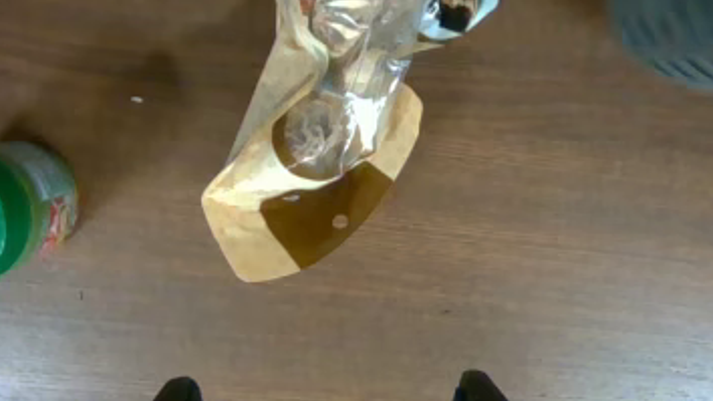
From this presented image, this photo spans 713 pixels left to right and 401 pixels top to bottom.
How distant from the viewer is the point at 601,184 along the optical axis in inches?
14.56

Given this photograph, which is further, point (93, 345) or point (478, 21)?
point (93, 345)

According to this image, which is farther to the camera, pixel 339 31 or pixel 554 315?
pixel 554 315

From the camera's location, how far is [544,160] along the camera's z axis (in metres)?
0.37

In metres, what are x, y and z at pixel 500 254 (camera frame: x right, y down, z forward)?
(0.083, 0.031, 0.375)

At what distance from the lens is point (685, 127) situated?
36.6 cm

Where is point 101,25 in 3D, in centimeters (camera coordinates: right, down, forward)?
(-14.0, -9.6, 35.8)

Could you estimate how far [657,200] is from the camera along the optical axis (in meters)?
0.37

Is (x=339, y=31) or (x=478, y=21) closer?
(x=339, y=31)

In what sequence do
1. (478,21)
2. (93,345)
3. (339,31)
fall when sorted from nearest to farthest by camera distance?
(339,31) → (478,21) → (93,345)

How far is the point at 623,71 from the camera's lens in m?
0.36

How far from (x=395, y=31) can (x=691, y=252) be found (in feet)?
0.71

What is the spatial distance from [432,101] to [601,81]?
96mm

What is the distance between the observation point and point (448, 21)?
353 mm

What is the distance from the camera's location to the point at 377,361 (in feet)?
1.26

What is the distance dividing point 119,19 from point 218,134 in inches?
3.24

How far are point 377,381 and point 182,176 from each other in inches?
6.43

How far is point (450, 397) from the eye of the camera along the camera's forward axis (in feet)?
1.26

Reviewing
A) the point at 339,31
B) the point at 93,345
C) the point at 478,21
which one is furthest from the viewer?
the point at 93,345

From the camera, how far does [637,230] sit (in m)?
0.37

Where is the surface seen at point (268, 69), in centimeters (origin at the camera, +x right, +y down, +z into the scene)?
(-4.4, -6.6, 32.9)

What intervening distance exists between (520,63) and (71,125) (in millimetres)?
253

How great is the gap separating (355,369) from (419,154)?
5.14 inches
